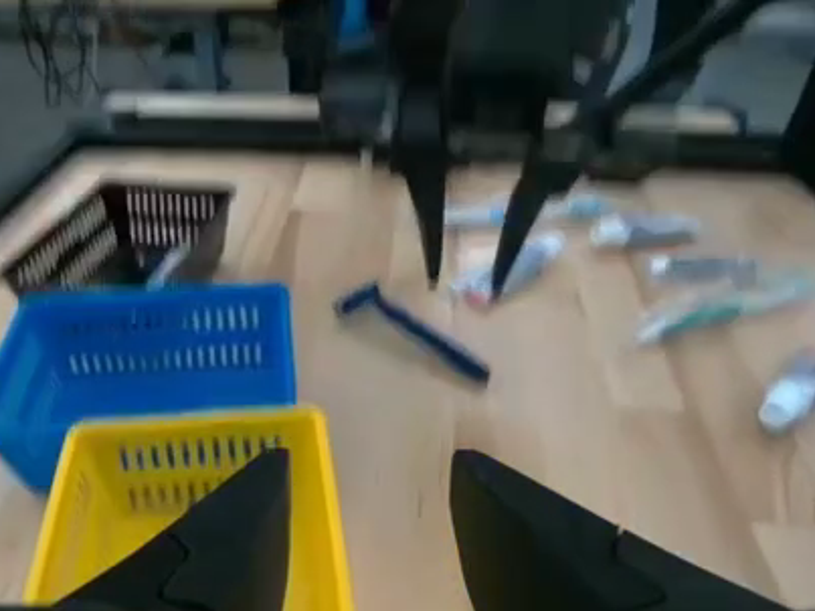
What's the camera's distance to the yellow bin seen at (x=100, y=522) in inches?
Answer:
11.6 inches
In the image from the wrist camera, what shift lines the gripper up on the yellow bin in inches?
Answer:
left 4.2 inches, down 4.3 inches
